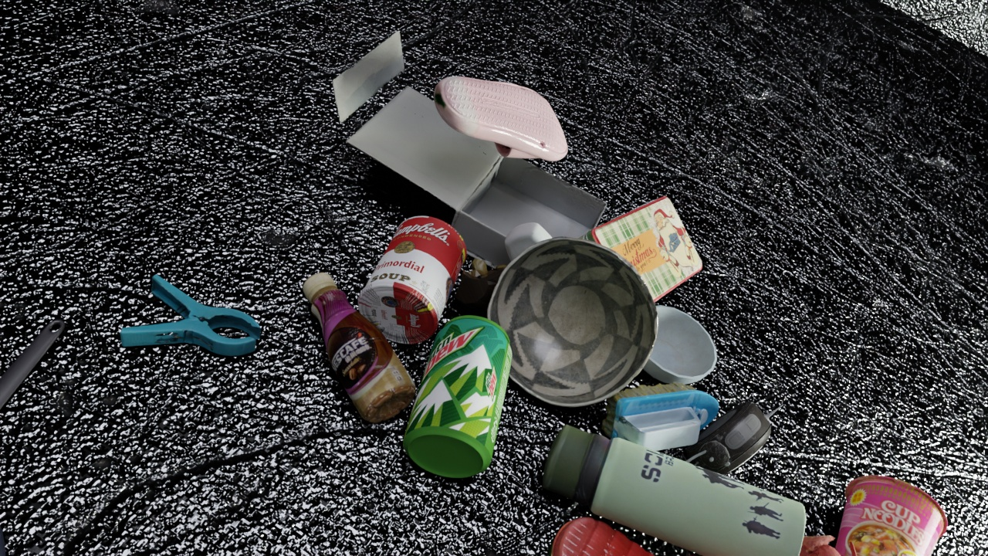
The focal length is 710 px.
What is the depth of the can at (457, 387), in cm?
69.3
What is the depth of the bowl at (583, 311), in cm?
77.4
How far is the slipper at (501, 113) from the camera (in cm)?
87.1
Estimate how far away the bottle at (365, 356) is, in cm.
70.9
